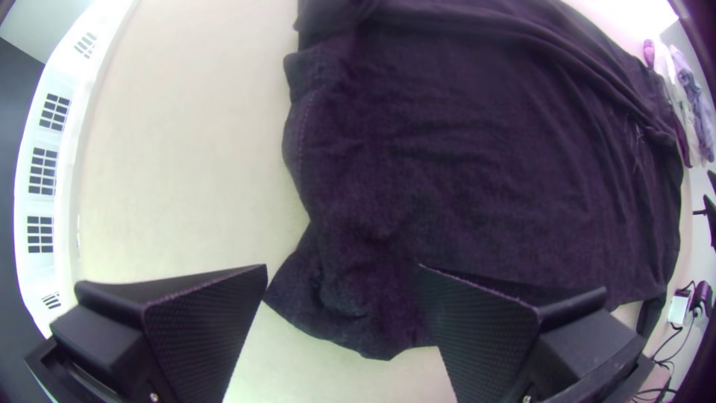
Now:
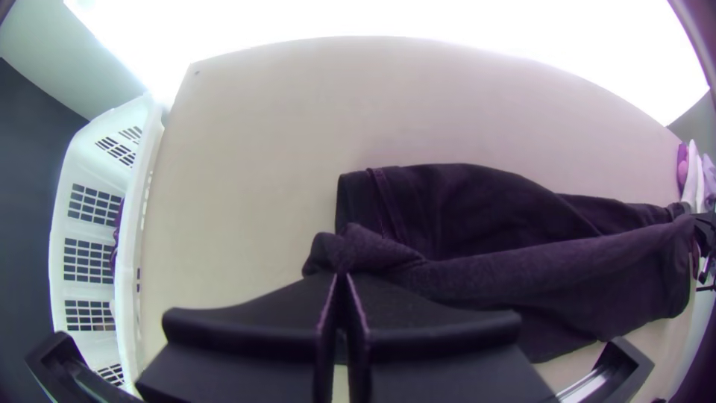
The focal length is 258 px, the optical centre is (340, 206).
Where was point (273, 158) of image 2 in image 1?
out of view
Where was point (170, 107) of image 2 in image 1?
out of view
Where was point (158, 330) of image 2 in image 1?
[104, 124]
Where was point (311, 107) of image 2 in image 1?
out of view
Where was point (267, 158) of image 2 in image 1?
out of view
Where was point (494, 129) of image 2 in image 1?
out of view
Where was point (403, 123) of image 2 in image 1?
out of view
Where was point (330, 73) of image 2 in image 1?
out of view
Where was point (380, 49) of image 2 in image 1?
out of view
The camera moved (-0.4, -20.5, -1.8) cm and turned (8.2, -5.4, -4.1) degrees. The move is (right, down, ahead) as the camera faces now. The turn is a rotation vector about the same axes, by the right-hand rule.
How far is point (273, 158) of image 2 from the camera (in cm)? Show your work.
Match in image 1: out of view, so can't triangulate
Estimated depth ≈ 23.0 cm
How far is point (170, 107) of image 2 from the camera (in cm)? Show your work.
Match in image 1: out of view, so can't triangulate
Estimated depth ≈ 27.0 cm
